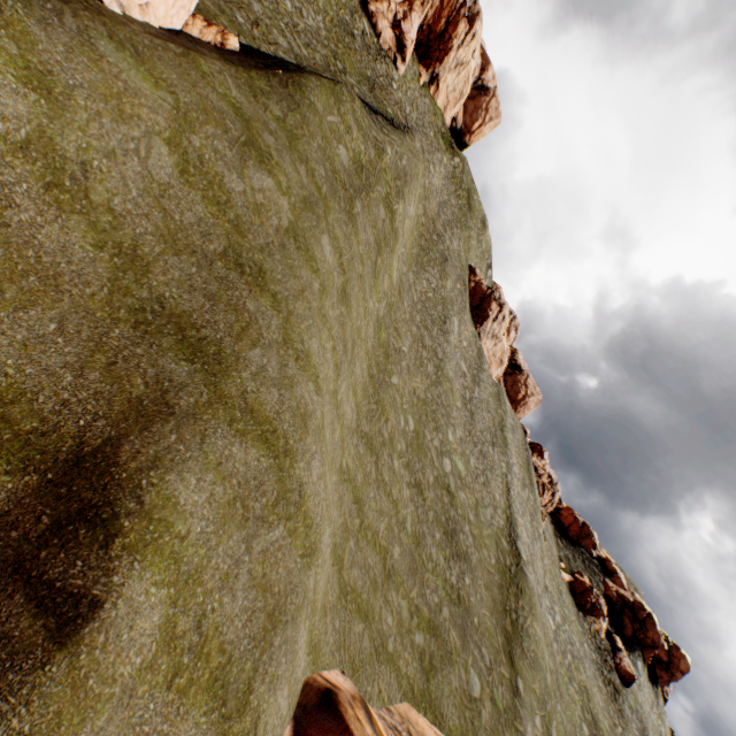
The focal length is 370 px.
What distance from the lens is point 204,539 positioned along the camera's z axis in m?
7.58

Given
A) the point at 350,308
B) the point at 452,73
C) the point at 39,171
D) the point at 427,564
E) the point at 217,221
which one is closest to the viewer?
the point at 39,171

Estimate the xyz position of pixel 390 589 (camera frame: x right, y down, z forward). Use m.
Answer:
(1.07, 10.58, 17.59)

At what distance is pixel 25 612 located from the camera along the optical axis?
210 inches

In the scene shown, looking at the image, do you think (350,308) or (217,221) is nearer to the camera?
(217,221)

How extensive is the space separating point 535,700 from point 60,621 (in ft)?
103

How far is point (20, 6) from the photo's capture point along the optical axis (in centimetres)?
748

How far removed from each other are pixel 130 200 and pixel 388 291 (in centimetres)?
1840

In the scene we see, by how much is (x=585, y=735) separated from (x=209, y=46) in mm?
55667

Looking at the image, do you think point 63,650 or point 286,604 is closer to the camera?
point 63,650

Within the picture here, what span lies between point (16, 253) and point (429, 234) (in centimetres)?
4017

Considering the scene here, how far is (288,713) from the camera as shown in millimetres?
9984

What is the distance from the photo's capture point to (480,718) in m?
19.4

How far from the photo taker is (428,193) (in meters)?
45.0

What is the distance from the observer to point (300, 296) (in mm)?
12875

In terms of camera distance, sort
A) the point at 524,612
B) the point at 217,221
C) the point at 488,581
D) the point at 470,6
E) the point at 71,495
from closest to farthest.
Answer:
the point at 71,495 → the point at 217,221 → the point at 488,581 → the point at 524,612 → the point at 470,6

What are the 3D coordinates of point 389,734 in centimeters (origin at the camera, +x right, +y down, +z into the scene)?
(68, 1162, 1168)

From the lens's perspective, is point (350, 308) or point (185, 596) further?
point (350, 308)

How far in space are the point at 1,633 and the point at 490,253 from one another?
80240mm

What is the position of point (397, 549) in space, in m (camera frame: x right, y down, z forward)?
(1.55, 9.57, 19.44)

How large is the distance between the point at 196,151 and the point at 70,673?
11913mm

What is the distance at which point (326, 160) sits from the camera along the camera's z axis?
1797 cm

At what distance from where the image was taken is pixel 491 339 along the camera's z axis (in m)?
56.1
